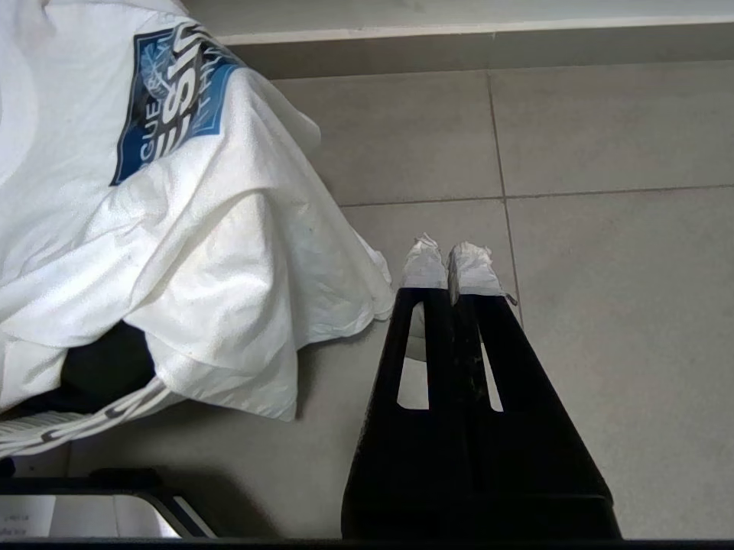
Of pixel (x=686, y=471) and pixel (x=131, y=162), the one farther from the camera is pixel (x=686, y=471).
The difference in camera distance, pixel (x=598, y=167) minus pixel (x=50, y=138), is 30.5 cm.
The distance from pixel (x=686, y=471) to pixel (x=166, y=329) is 61.8 cm.
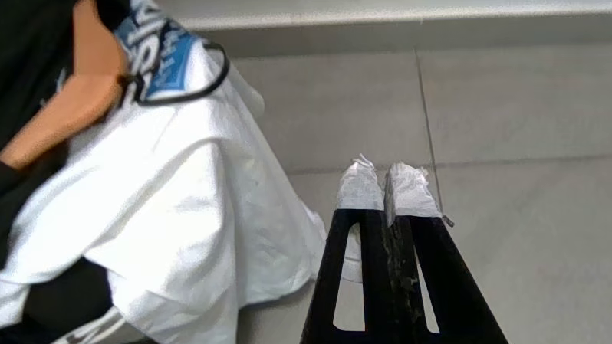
Of pixel (x=241, y=47) and pixel (x=115, y=165), the one farther from the camera is pixel (x=241, y=47).
The difference in camera distance, pixel (x=483, y=107) minus pixel (x=183, y=271), is 44.0 cm.
The distance from pixel (x=115, y=165) to pixel (x=241, y=47) is 52.3 cm.
